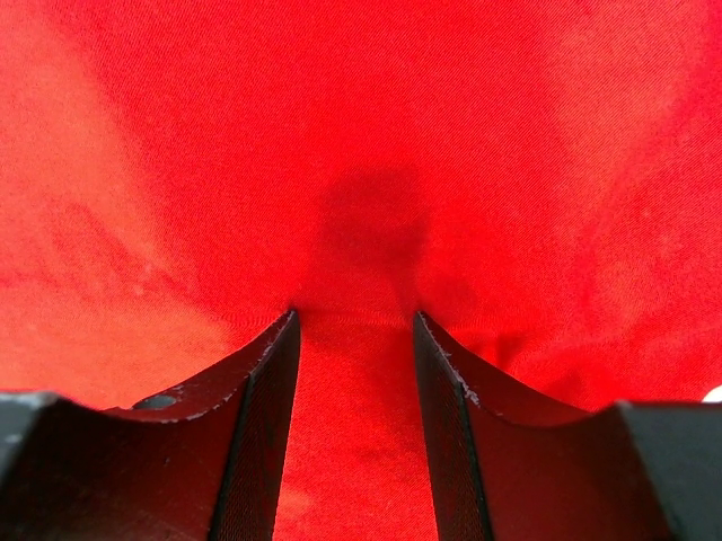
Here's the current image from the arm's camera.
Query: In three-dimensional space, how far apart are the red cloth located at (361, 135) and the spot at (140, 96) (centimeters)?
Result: 6.7 centimeters
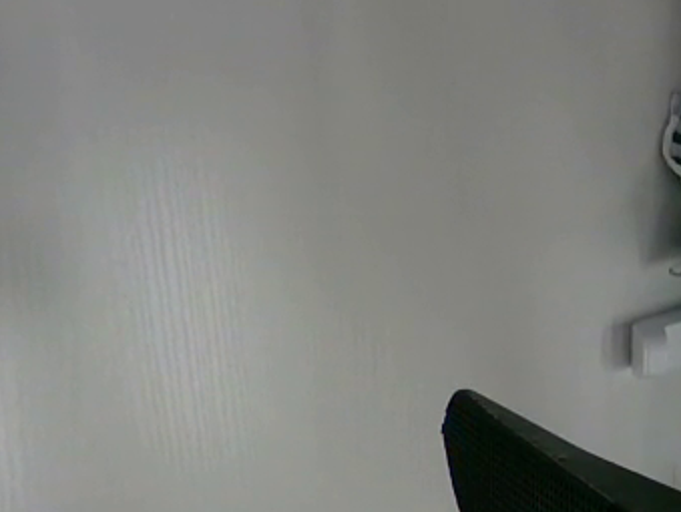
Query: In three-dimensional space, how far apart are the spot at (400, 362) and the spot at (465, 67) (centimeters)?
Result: 15.4 centimeters
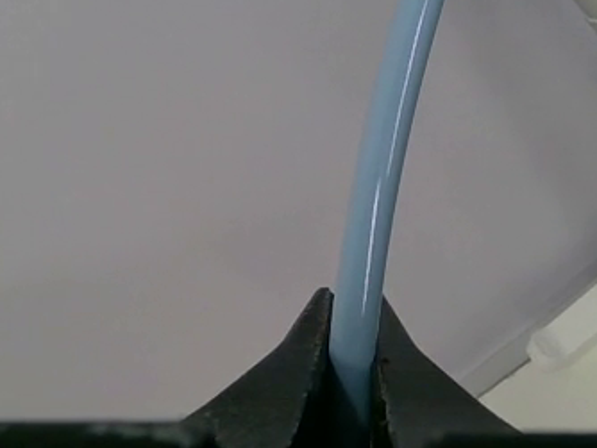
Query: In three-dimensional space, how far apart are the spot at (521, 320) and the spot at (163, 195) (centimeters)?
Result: 31.6 centimeters
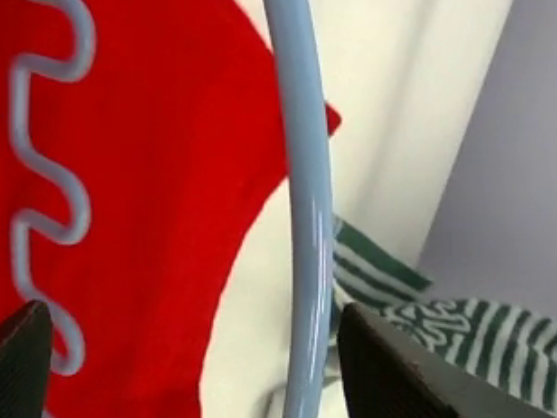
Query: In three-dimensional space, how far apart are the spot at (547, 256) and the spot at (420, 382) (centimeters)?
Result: 73.4 centimeters
